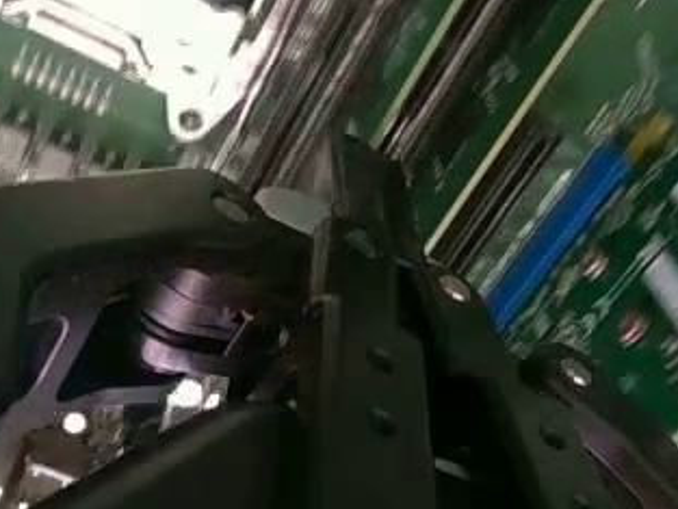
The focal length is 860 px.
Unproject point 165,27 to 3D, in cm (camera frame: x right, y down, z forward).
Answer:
(-3.5, -4.6, 17.1)

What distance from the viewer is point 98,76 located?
179 mm

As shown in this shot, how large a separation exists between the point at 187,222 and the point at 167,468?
0.039 metres

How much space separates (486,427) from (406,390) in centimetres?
1.3

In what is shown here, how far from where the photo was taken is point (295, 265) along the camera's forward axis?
0.123 m

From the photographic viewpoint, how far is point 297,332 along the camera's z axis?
10.5 cm

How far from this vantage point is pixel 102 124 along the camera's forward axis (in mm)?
186

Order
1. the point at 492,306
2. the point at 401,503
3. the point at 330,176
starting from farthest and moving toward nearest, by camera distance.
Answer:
the point at 492,306, the point at 330,176, the point at 401,503

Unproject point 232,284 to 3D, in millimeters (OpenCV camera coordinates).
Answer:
(-14, 4, 113)

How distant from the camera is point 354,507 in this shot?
73mm

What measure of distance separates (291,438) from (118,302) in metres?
0.038

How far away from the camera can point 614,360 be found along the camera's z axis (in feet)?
0.538

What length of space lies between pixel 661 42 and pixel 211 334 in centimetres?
12.2

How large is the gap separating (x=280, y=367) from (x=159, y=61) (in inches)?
3.72

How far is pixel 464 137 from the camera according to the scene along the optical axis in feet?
0.604

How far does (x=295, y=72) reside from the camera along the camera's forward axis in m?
0.181

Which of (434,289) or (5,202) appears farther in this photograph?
(434,289)

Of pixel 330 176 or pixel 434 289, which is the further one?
pixel 330 176

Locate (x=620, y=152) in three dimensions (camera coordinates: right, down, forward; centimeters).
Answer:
(6.1, -2.2, 19.0)

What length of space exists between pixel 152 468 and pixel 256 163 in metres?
0.122

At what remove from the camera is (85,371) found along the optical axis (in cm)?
10.3

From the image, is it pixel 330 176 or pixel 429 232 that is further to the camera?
pixel 429 232

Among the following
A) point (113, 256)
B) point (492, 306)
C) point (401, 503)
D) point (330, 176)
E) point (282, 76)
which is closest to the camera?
point (401, 503)
